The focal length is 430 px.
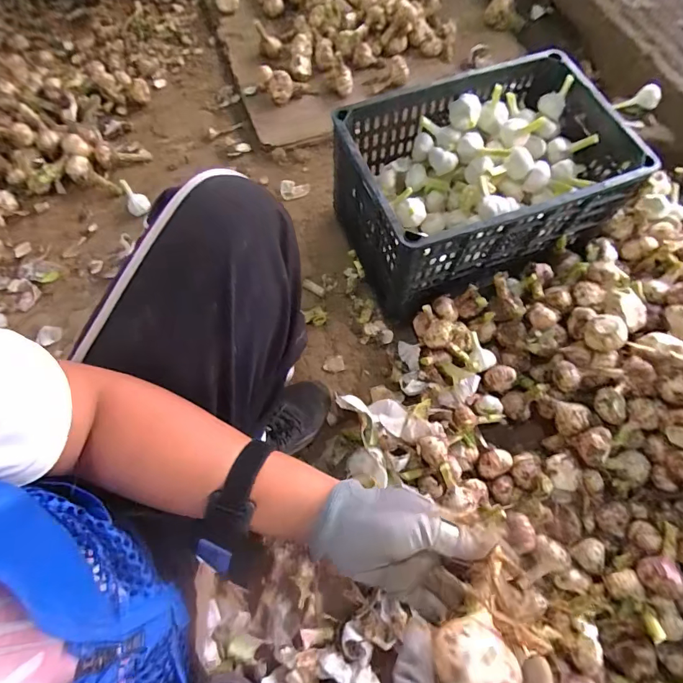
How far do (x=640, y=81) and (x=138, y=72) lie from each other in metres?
1.22

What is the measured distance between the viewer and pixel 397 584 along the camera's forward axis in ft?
1.13

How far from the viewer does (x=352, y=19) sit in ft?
3.50

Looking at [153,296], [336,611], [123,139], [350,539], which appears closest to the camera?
[350,539]

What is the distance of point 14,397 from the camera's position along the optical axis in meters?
0.26

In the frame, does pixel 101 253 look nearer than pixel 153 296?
No

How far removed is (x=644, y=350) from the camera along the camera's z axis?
0.66 metres

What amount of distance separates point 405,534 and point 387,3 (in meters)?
1.18

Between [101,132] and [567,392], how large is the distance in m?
1.17

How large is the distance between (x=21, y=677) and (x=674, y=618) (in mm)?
705

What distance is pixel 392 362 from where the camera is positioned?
76.3cm

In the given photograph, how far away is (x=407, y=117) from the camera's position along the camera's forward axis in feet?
2.47

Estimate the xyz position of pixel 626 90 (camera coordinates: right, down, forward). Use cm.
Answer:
(65.5, -57.7, 98.6)

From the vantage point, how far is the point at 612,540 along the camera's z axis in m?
0.64

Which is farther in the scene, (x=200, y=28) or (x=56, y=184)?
(x=200, y=28)

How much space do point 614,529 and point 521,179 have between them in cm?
57.9

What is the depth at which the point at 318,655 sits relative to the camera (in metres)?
0.62

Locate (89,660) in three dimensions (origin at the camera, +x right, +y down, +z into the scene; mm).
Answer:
(-114, 144, 194)

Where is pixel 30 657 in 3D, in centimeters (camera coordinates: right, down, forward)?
(-13.2, 13.4, 18.2)

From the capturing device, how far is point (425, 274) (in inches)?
28.01

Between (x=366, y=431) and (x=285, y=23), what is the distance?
107.9 cm

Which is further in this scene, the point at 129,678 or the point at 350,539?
the point at 350,539

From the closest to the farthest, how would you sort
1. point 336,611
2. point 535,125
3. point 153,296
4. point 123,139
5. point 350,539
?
point 350,539 < point 153,296 < point 336,611 < point 535,125 < point 123,139
